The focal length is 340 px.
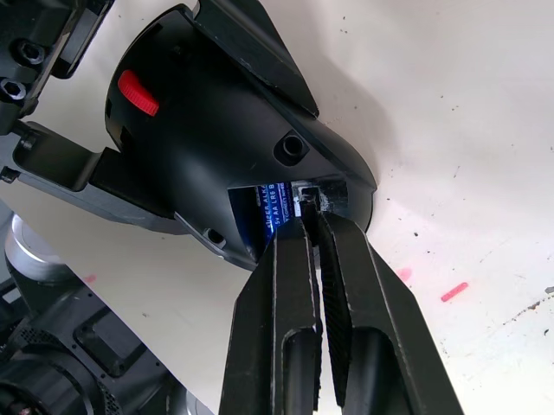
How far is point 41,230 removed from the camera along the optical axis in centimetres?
17.9

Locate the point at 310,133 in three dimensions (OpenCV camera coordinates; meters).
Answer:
(0.009, -0.020, 0.103)

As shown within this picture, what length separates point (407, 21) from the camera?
0.110 meters

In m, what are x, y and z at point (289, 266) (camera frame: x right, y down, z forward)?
(0.002, 0.014, 0.071)

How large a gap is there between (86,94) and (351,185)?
121 millimetres

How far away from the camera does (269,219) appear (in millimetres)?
115

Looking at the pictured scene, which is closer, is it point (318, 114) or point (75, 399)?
point (318, 114)

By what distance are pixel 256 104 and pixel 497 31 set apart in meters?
0.077

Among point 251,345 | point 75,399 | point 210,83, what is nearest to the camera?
point 251,345

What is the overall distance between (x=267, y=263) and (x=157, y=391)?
0.368 meters

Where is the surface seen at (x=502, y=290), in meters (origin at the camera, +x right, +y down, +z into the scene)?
(0.081, 0.033, 0.123)

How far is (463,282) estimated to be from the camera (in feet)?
0.415

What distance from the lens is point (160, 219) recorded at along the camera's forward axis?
0.406 feet

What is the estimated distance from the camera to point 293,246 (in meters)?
0.080

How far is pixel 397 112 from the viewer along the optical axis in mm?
118

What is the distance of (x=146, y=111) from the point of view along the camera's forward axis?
110 millimetres

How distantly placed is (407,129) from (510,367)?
0.328 feet

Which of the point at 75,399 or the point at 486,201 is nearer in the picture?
the point at 486,201

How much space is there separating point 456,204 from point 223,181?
0.081m

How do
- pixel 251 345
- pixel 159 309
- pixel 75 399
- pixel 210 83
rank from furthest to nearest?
pixel 75 399
pixel 159 309
pixel 210 83
pixel 251 345

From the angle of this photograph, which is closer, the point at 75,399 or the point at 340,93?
the point at 340,93

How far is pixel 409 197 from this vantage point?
124mm
